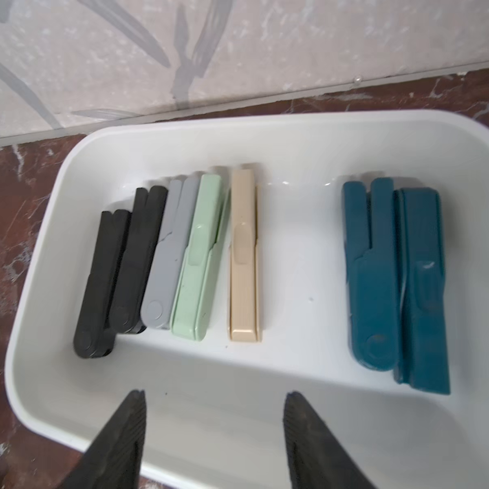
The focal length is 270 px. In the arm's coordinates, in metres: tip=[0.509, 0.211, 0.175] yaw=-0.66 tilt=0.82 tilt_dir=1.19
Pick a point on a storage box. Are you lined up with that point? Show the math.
Storage box: pixel (27, 304)
Going straight down, the gripper lands at: (263, 368)
Error right in the picture: about -0.196 m
Error up in the picture: about 0.047 m
Picture right, in the arm's axes = (cos(yaw), sin(yaw)) = (cos(-0.66), sin(-0.66)) = (0.790, -0.613)
Picture up, in the arm's axes = (-sin(yaw), cos(yaw)) = (0.613, 0.790)
Move = error right * picture right + error up * picture up = -0.196 * (0.790, -0.613) + 0.047 * (0.613, 0.790) = (-0.126, 0.157) m
Target = tip + move = (0.509, 0.211) + (-0.126, 0.157) = (0.383, 0.368) m
Length of the move = sqrt((-0.126)^2 + 0.157^2) = 0.201 m
Lined up (within 0.02 m)? 0.201 >= 0.02, so no
